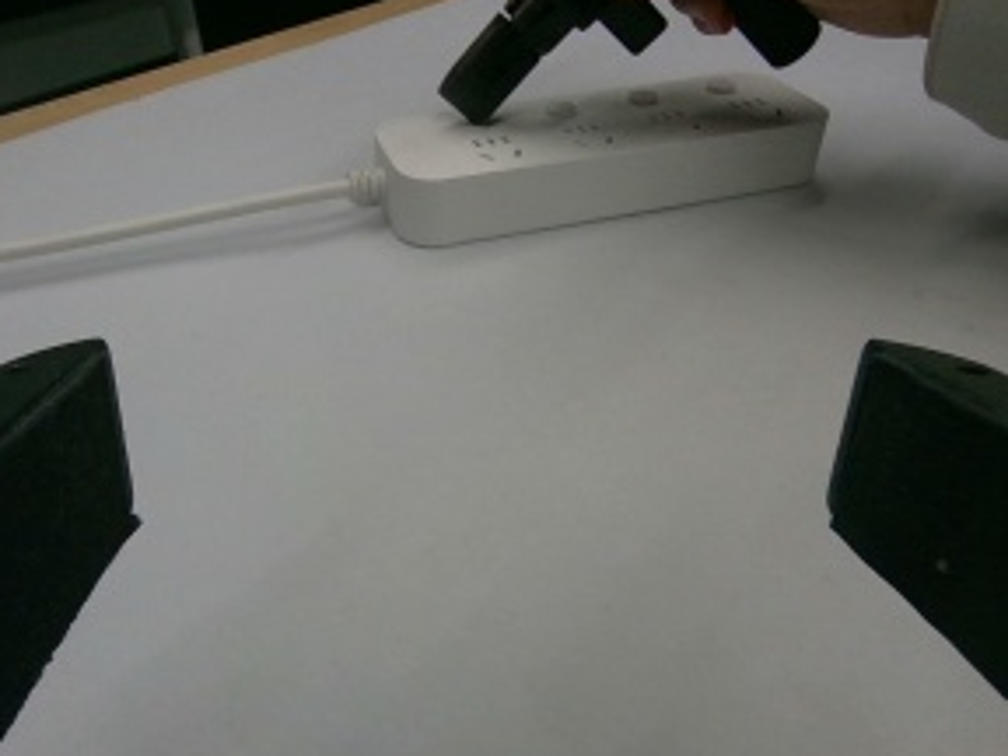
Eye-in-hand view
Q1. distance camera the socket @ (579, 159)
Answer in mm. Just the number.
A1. 313

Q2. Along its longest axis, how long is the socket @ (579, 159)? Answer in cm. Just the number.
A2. 19.7

